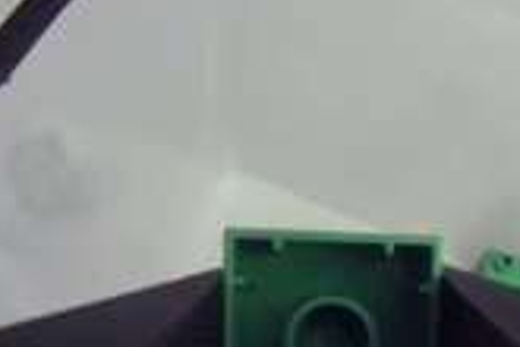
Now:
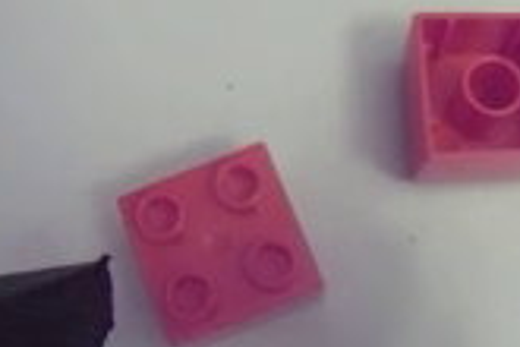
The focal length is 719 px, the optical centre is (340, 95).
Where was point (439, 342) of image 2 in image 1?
out of view
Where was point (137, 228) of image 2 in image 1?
out of view
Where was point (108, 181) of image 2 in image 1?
out of view
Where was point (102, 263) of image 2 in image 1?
out of view
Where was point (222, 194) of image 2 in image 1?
out of view
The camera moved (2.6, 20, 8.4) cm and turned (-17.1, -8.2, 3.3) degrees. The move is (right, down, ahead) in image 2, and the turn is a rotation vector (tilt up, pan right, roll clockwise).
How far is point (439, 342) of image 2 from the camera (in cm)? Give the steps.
Same point in image 1: out of view, so can't triangulate
Estimated depth ~ 14.4 cm
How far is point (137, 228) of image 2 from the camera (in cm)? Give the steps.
Same point in image 1: out of view, so can't triangulate
Estimated depth ~ 13.3 cm
